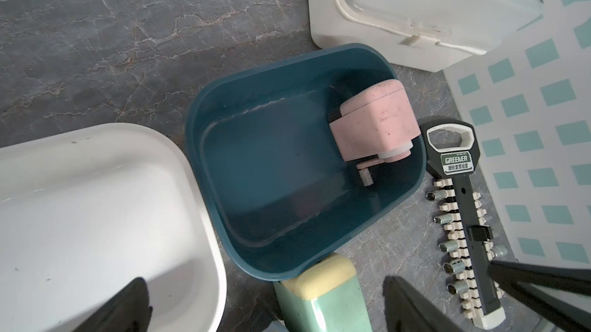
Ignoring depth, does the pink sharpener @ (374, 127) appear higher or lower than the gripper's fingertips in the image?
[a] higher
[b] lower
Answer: a
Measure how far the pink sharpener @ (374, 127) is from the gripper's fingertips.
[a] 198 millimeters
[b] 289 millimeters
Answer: a
